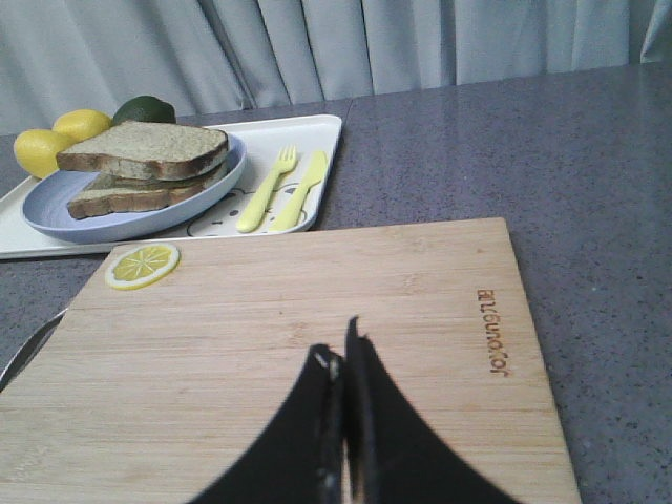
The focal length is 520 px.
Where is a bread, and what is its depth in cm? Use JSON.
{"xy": [148, 151], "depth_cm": 49.8}
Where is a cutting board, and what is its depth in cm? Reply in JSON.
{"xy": [158, 380], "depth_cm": 31.6}
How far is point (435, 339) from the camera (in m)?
0.305
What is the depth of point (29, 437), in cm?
29.6
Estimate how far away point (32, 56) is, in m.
0.761
